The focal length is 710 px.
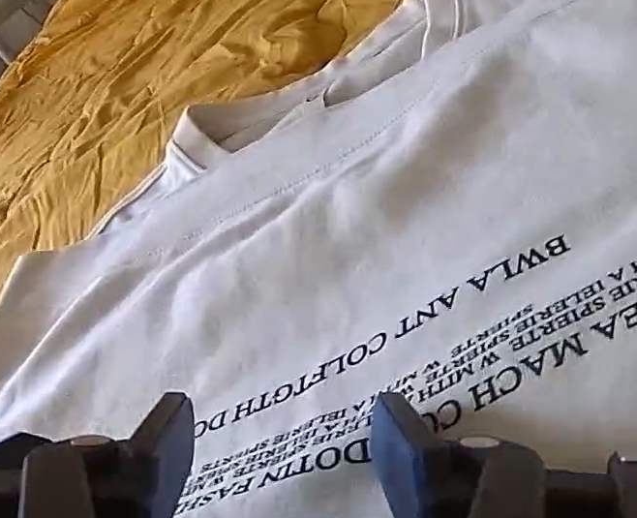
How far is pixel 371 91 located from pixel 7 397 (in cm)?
24.7

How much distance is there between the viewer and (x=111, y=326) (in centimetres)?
33.3

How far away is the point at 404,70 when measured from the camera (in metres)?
0.355

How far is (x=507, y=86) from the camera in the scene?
0.859ft

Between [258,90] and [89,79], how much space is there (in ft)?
1.956

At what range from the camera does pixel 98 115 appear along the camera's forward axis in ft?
2.274

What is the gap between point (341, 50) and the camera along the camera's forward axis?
17.60 inches

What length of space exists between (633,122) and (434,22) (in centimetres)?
17.8

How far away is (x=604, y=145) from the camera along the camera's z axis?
210 mm

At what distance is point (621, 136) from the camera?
20.8 cm

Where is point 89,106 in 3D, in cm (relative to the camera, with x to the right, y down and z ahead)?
(-25.9, -17.3, 78.5)

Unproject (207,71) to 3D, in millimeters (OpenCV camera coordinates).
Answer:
(-81, -139, 523)

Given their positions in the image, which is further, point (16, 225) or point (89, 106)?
point (89, 106)

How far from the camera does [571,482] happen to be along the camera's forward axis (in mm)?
87

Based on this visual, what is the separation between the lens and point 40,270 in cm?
43.6

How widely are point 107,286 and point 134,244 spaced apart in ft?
0.115

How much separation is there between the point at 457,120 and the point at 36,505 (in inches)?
8.67

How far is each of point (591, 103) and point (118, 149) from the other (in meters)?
0.374

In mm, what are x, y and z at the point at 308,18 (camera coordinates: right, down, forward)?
(-6, -173, 506)
